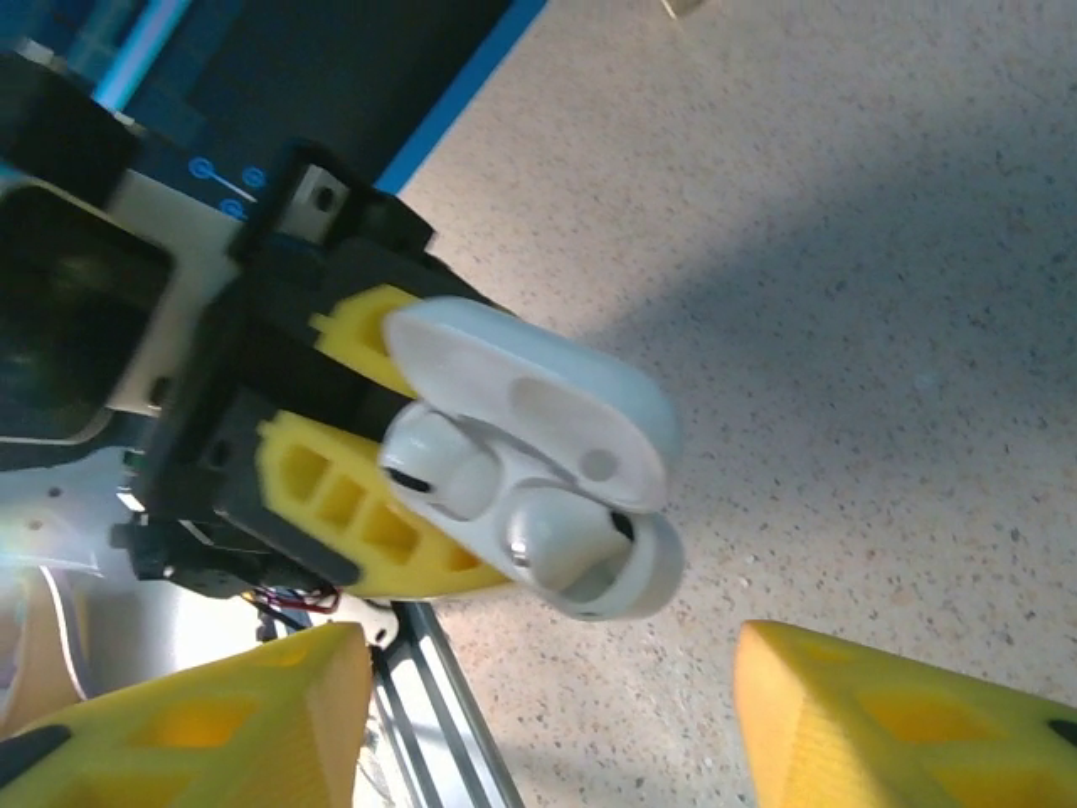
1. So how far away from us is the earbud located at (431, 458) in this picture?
Estimated at 0.114 m.
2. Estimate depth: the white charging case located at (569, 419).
It's roughly 0.101 m from the lens.
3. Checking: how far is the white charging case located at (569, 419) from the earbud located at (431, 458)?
roughly 0.028 m
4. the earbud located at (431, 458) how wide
0.014 m, roughly.
